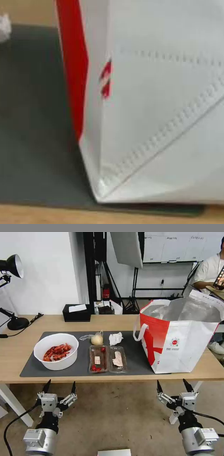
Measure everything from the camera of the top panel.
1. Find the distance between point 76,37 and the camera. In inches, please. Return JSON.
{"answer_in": 10.7}
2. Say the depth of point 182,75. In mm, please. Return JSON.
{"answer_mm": 250}
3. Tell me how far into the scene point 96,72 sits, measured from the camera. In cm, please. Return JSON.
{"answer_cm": 26.0}
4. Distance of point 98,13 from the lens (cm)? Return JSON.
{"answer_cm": 24.9}
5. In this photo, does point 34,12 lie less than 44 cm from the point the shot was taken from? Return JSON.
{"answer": false}
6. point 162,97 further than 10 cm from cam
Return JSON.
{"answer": true}
